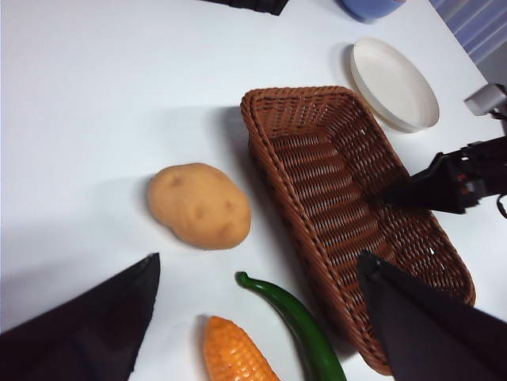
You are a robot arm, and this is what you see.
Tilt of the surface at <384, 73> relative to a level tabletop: 1°
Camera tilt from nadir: 40°
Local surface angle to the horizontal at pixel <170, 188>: 39°
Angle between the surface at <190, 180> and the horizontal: 20°
